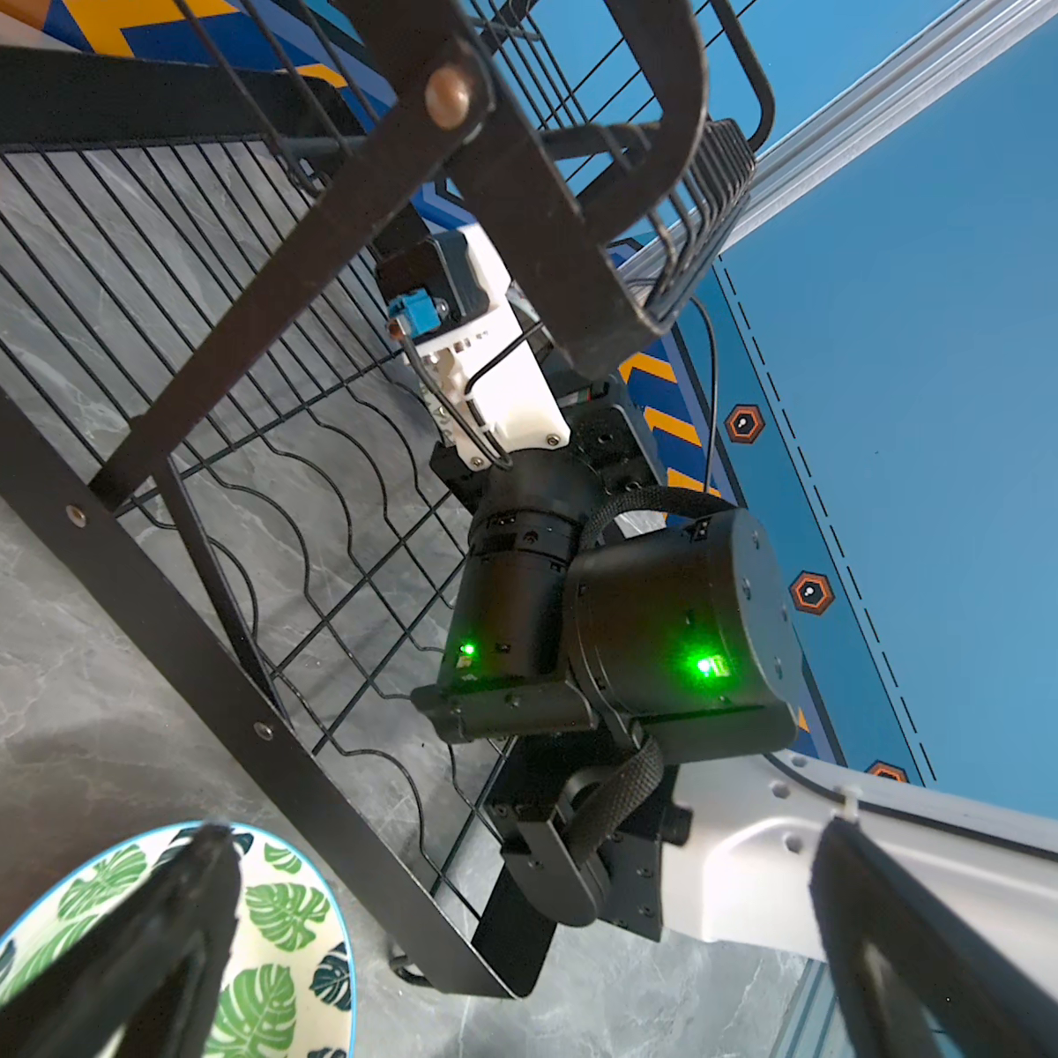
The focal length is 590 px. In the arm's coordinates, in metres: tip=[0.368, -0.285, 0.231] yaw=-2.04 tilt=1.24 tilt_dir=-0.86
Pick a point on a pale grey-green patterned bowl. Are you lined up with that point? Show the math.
Pale grey-green patterned bowl: at (284, 1004)
Spot straight below the gripper: (96, 912)
Offset right in the image ≈ 0.063 m
Offset up in the image ≈ -0.026 m
Image right, in the arm's axes = (cos(yaw), sin(yaw)) = (cos(-2.04), sin(-2.04)) = (-0.452, -0.892)
Image up, in the arm's axes = (-sin(yaw), cos(yaw)) = (0.892, -0.452)
Move = offset right × image right + offset up × image up = 0.063 × (-0.452, -0.892) + (-0.026) × (0.892, -0.452) = (-0.052, -0.044) m
Target = tip + move = (0.368, -0.285) + (-0.052, -0.044) = (0.316, -0.329) m
Distance to move = √((-0.052)² + (-0.044)²) = 0.068 m
Lined up (within 0.02 m)? 0.068 ≥ 0.02, so no
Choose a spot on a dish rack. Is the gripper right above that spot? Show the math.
Dish rack: at (108, 251)
Spot straight below the gripper: (96, 912)
Offset right in the image ≈ -0.094 m (measured parallel to the ground, though from here the point appears right of the landing spot)
Offset up in the image ≈ 0.262 m
Image right, in the arm's axes = (cos(yaw), sin(yaw)) = (cos(-2.04), sin(-2.04)) = (-0.452, -0.892)
Image up, in the arm's axes = (-sin(yaw), cos(yaw)) = (0.892, -0.452)
Move = offset right × image right + offset up × image up = -0.094 × (-0.452, -0.892) + 0.262 × (0.892, -0.452) = (0.276, -0.035) m
Target = tip + move = (0.368, -0.285) + (0.276, -0.035) = (0.644, -0.320) m
Distance to move = √(0.276² + (-0.035)²) = 0.278 m
Lined up (within 0.02 m)? 0.278 ≥ 0.02, so no
